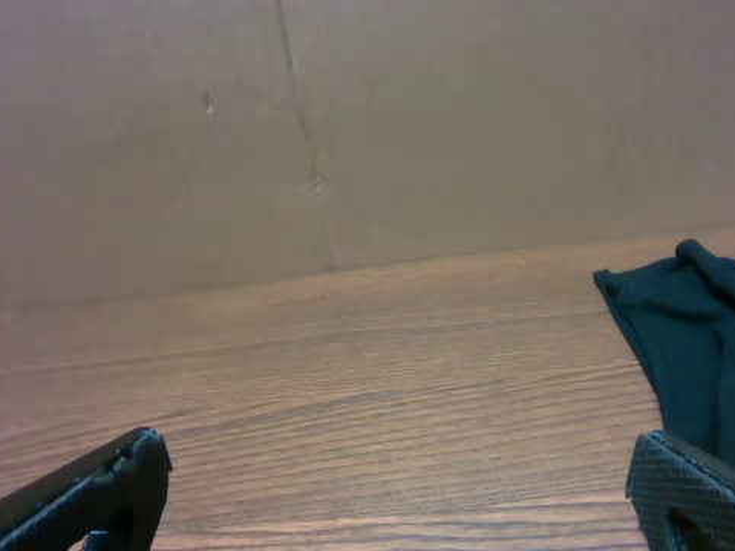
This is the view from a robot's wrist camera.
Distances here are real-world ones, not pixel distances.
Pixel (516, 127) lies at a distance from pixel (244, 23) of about 318 millimetres.
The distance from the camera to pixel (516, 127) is 559 millimetres.
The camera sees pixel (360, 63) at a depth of 540 millimetres.
